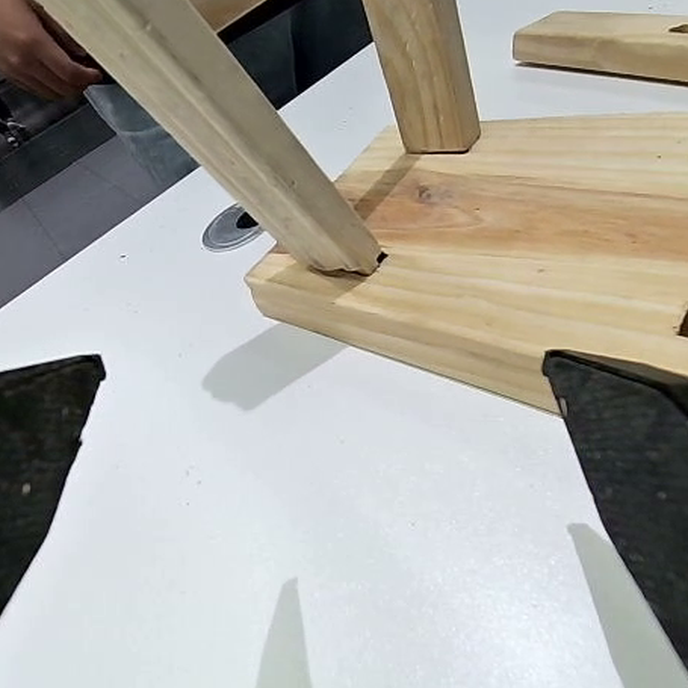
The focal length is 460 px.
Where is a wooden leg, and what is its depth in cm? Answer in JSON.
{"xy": [135, 20], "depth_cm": 12.6}
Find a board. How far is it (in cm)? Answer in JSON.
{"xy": [578, 232], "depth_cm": 16.9}
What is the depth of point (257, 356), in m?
0.225
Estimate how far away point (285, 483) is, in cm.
17.5
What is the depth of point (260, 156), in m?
0.155
